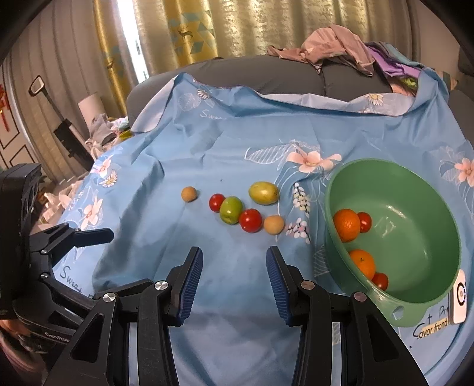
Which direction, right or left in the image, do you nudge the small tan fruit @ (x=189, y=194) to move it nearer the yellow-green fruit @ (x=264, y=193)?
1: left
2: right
2
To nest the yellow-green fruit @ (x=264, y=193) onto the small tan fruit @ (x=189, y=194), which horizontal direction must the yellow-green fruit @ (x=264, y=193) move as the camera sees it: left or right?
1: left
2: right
1
